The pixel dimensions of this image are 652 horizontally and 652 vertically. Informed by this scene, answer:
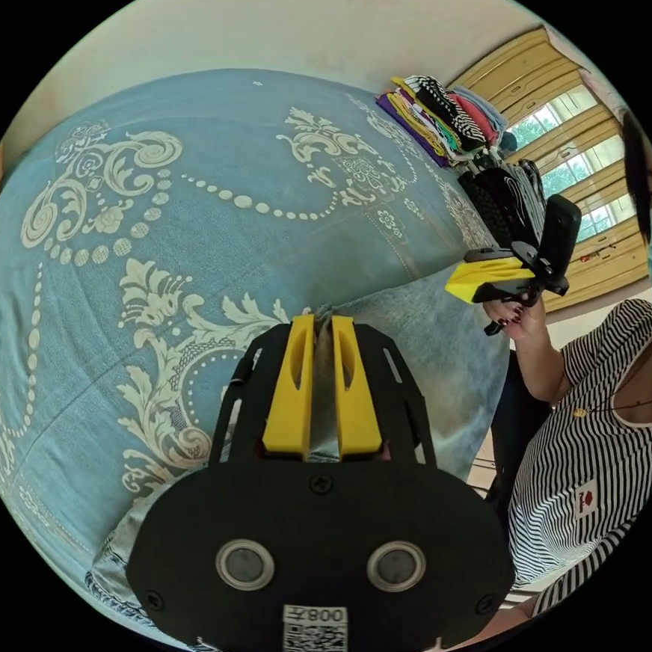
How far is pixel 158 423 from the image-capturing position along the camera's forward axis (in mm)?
130

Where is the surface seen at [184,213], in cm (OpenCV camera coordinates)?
(-15.0, -12.0, 17.4)

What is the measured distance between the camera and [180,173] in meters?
0.18

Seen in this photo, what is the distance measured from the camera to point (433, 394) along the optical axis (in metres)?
0.25

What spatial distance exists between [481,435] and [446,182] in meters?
0.77

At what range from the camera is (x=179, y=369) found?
0.492 feet

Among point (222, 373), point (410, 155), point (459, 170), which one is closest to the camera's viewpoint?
point (222, 373)

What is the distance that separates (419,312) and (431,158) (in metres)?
0.76

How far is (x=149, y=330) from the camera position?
0.469 ft

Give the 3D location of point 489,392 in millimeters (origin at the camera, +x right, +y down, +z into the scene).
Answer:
(322, 131, 328)

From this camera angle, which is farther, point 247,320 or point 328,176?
point 328,176

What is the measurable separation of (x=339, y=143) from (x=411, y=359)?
0.42 meters

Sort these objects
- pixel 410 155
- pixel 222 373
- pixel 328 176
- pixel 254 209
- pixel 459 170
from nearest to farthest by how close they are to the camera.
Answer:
1. pixel 222 373
2. pixel 254 209
3. pixel 328 176
4. pixel 410 155
5. pixel 459 170

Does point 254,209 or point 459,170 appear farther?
point 459,170

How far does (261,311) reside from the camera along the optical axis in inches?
7.68

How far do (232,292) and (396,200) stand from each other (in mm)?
358

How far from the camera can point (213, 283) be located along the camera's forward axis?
0.18 metres

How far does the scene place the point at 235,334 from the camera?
0.18m

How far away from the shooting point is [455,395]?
276 millimetres

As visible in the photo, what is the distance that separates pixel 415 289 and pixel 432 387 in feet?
0.44

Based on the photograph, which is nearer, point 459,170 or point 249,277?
point 249,277

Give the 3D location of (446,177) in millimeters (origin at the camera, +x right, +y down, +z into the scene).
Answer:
(450, -553, 593)

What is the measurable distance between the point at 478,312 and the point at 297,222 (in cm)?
38.9
